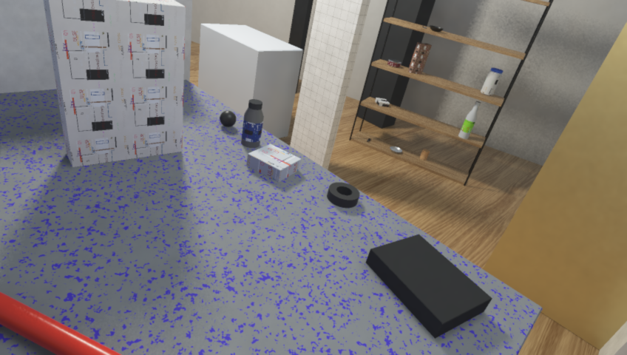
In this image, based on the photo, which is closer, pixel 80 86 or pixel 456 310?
pixel 456 310

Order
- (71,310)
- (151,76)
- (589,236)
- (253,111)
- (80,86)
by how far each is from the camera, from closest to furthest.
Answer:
(71,310), (80,86), (151,76), (253,111), (589,236)

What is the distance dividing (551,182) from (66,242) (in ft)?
4.956

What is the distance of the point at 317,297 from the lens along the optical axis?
1.692 ft

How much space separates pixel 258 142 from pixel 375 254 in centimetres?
41.0

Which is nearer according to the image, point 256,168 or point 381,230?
point 381,230

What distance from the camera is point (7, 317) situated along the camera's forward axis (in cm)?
38.3

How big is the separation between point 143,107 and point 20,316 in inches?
15.80

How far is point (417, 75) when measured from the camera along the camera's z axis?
7.718 feet

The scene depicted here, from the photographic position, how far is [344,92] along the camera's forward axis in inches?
74.21

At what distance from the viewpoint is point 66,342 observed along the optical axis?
37.1 cm

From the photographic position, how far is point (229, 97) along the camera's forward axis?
227.7 cm

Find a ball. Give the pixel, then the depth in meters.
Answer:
(228, 118), 0.896 meters

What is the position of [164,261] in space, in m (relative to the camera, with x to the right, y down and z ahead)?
(-0.205, 0.116, 0.517)

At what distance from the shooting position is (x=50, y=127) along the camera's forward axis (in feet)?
2.480

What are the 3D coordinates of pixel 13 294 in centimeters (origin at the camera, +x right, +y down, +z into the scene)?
(-34.4, 13.5, 43.0)

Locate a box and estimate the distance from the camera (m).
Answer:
(427,284), 0.538 m

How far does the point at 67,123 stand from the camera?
24.26 inches

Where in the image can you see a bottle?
(252, 124)

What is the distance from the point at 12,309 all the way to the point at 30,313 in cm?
2.0
